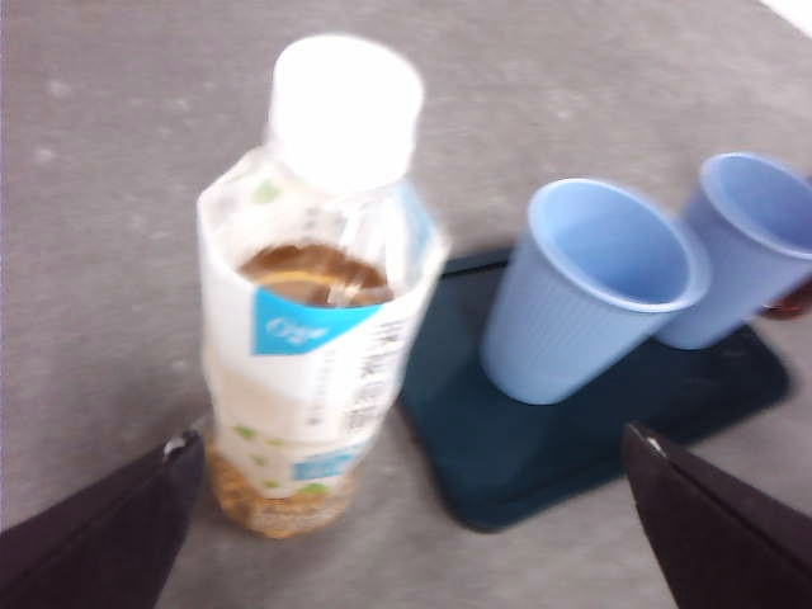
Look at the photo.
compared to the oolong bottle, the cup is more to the right in this shot.
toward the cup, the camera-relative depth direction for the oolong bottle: farther
